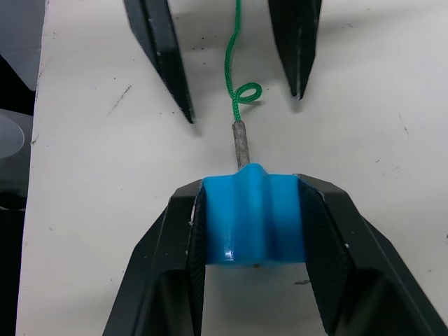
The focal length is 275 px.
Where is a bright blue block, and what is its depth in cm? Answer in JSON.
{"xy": [253, 220], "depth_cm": 8.1}
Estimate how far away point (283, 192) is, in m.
0.09
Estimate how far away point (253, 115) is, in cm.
12.9
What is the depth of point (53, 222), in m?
0.11
